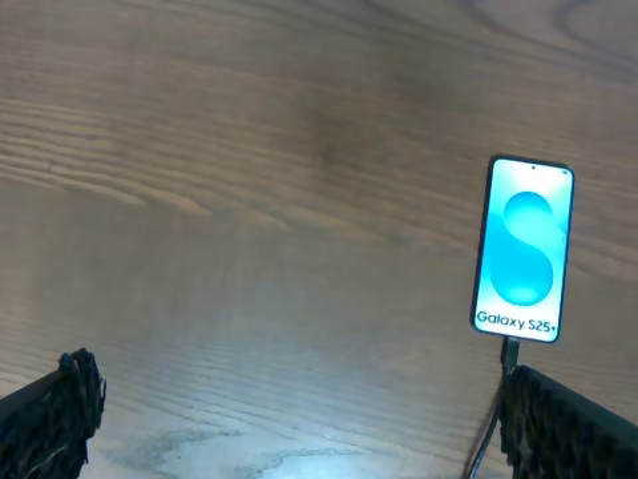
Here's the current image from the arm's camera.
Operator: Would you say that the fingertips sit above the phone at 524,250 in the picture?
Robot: no
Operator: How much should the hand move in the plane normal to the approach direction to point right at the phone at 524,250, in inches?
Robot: right: 7.7 in, down: 4.0 in
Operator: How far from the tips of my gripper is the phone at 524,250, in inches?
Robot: approximately 13.6 in
